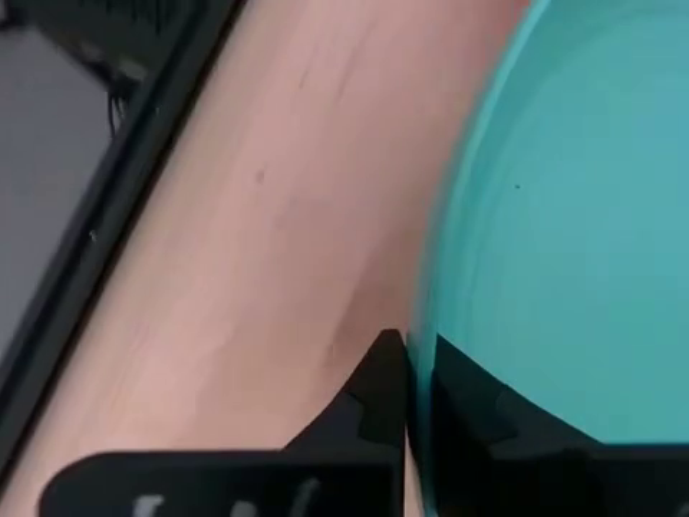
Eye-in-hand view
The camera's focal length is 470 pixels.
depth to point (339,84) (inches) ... 8.5
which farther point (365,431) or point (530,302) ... point (530,302)
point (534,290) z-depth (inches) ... 4.8
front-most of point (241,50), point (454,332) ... point (454,332)
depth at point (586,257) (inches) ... 5.0
